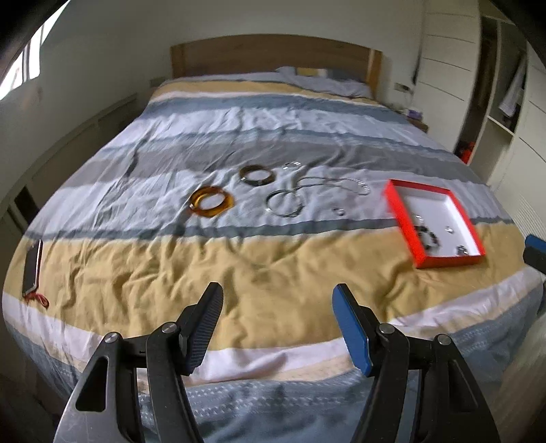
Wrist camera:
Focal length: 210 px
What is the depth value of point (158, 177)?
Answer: 429 millimeters.
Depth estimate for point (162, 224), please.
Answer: 329 millimeters.
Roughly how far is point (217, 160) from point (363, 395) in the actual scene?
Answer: 535 millimeters.
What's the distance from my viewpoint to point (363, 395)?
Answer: 159 millimeters.
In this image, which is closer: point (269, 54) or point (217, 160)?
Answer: Point (217, 160).
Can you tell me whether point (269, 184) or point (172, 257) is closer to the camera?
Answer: Point (172, 257).
